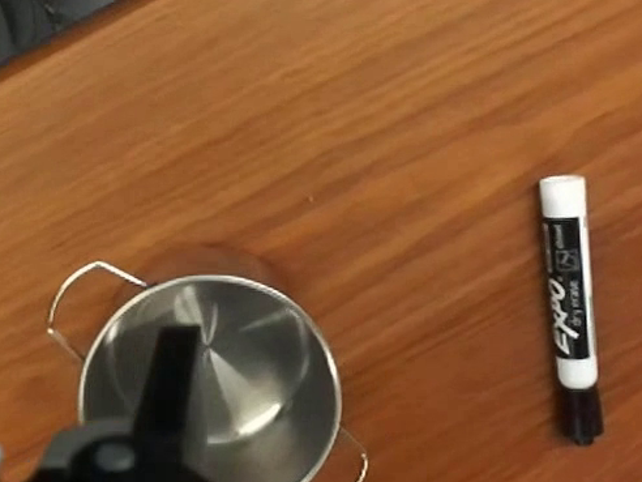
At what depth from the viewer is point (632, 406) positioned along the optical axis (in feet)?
1.507

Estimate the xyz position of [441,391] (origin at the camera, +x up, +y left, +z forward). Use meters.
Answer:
(-0.070, -0.056, 0.444)

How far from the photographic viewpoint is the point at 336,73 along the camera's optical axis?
0.409 m

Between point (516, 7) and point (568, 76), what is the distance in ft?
0.127

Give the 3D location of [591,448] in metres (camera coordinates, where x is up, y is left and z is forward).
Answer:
(-0.100, -0.130, 0.461)

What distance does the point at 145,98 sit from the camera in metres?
0.399

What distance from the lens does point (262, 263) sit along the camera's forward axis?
1.357 feet

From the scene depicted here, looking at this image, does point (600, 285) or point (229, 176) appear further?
point (600, 285)

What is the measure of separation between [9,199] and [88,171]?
34 millimetres

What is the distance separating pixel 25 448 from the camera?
0.421 m

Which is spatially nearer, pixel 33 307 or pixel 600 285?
pixel 33 307

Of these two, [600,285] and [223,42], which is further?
[600,285]

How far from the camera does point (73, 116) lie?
1.301 ft

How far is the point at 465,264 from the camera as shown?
0.434 m

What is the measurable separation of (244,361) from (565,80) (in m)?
0.186

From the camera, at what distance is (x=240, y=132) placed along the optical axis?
16.05 inches

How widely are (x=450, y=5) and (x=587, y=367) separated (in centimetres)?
17.2

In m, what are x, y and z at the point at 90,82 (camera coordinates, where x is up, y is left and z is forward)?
(0.065, 0.095, 0.395)

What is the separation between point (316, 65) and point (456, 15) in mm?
64

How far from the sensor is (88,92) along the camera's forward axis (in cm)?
39.5

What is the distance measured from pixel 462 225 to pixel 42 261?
0.605 ft
